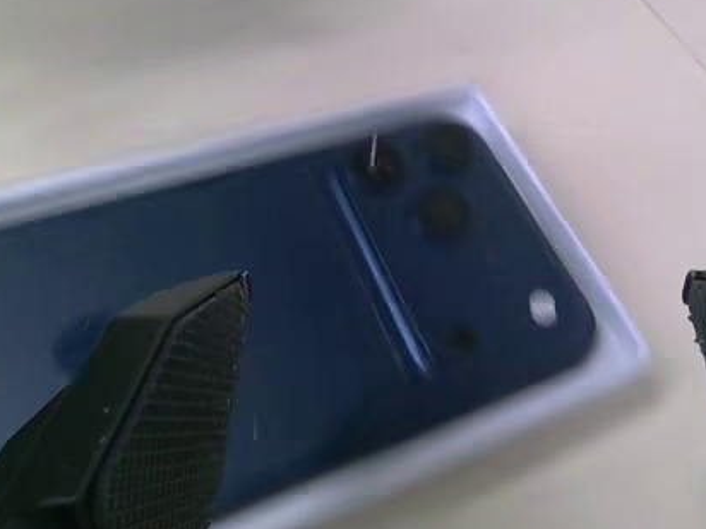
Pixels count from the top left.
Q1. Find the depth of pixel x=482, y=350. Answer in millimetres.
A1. Estimated at 152 mm.

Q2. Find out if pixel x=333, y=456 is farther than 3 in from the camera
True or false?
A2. true

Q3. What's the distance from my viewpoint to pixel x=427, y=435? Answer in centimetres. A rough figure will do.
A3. Approximately 14 cm.

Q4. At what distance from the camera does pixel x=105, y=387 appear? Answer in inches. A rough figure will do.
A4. Somewhere near 3 in.

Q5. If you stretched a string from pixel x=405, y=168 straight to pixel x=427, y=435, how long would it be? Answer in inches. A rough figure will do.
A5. The distance is about 3 in.

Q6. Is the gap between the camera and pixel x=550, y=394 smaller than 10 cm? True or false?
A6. false

